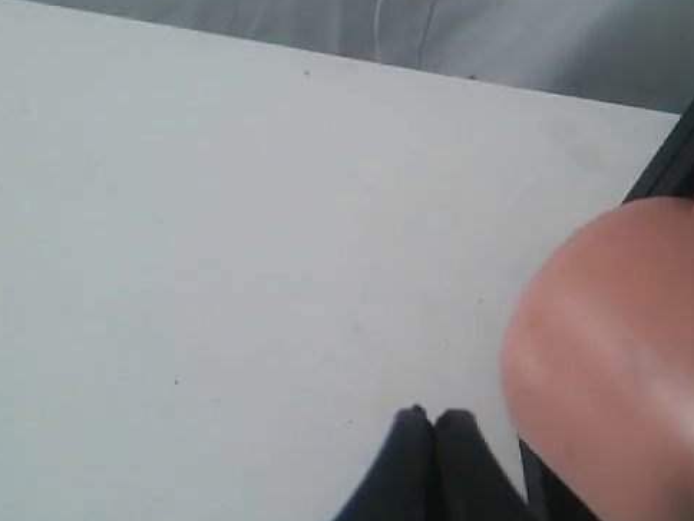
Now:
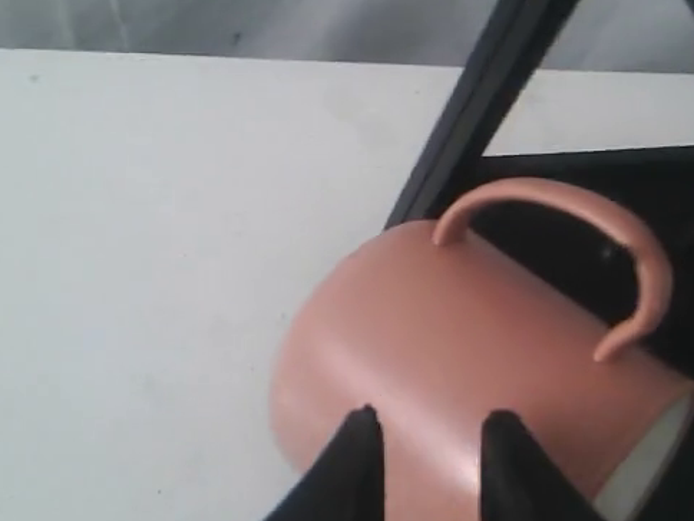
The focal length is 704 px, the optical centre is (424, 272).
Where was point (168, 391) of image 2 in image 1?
[365, 333]
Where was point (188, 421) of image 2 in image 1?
[378, 363]
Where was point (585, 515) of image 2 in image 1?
on the gripper
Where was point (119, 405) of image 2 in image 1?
[324, 335]
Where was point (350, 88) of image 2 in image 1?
[570, 114]
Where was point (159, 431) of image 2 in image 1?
[352, 365]
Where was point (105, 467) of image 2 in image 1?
[303, 382]
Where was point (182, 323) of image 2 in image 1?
[387, 281]
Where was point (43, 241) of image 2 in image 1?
[288, 192]
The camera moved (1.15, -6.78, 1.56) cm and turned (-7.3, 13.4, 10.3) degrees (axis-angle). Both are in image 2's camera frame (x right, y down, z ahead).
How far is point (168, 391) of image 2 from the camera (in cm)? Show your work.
Same point in image 1: (365, 333)
Lens distortion: small
Without the rotation = (365, 333) rotated by (7.3, -13.4, -10.3) degrees = (198, 269)
Disparity in y = 269 - 391 = -122 px
Pixels from centre = 269 - 272 = -3 px
Depth = (focal length × move down - pixels from centre × move ahead) / disparity = (704 × (-6.78) - (-3) × 1.56) / (-122) = (-4773.12 - (-4.68)) / (-122) = -4768.44 / (-122) = 39.1 cm
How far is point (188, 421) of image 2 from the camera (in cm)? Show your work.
Same point in image 1: (378, 363)
Lens distortion: small
Without the rotation = (378, 363) rotated by (7.3, -13.4, -10.3) degrees = (219, 297)
Disparity in y = 297 - 421 = -124 px
Pixels from centre = 297 - 272 = 25 px
Depth = (focal length × move down - pixels from centre × move ahead) / disparity = (704 × (-6.78) - 25 × 1.56) / (-124) = (-4773.12 - 39) / (-124) = -4812.12 / (-124) = 38.8 cm
